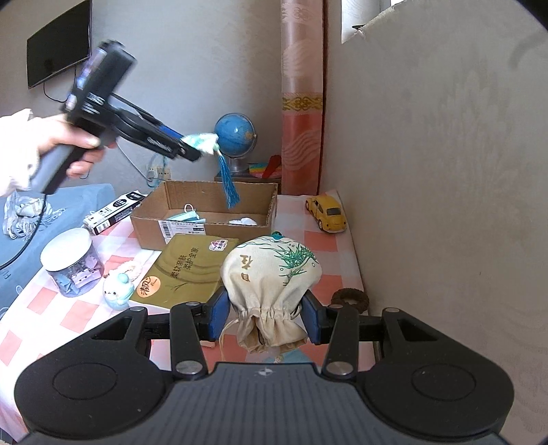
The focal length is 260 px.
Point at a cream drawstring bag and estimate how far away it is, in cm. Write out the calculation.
Pixel: (271, 284)
Edges: (232, 305), (314, 285)
Size in pixels = sqrt((314 - 232)^2 + (305 - 285)^2) = 84 px
Real size: about 4.2 cm
Distance = focal length * real size / size in pixels = 260 * 4.2 / 84 = 13.0 cm
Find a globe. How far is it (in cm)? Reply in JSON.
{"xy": [236, 135], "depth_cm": 108.6}
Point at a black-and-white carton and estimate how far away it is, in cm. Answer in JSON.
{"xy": [116, 211], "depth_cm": 49.9}
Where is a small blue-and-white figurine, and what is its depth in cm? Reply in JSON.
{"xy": [118, 291], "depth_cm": 27.9}
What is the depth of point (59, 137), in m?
0.176
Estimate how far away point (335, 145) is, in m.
0.637
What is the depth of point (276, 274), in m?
0.128
